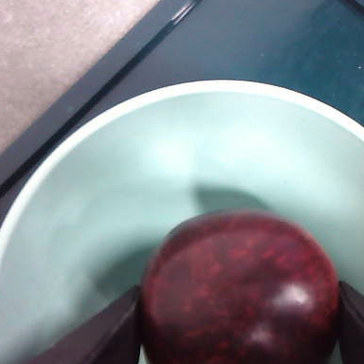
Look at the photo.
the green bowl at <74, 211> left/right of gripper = left
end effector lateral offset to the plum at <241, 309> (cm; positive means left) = 0.1
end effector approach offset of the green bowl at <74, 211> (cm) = 1.3
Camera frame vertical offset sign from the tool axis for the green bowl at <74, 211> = up
